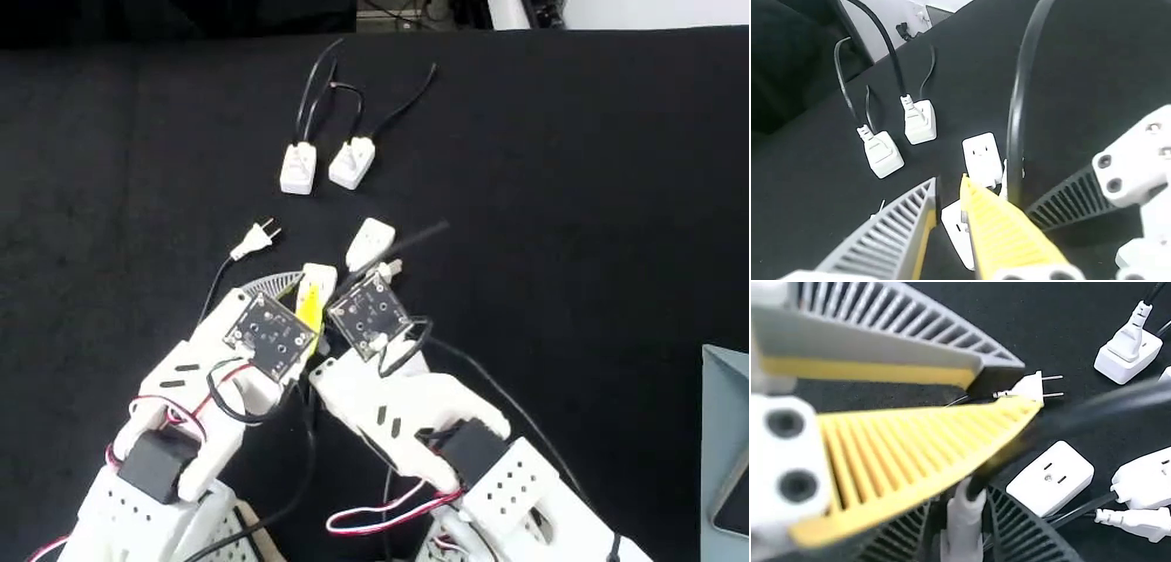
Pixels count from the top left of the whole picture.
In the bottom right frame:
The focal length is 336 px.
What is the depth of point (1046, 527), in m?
0.098
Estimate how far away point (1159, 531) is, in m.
0.187
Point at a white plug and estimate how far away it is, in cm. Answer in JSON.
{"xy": [962, 529], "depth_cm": 10.9}
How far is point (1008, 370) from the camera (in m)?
0.100
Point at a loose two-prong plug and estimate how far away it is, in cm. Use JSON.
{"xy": [1145, 522], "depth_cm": 18.9}
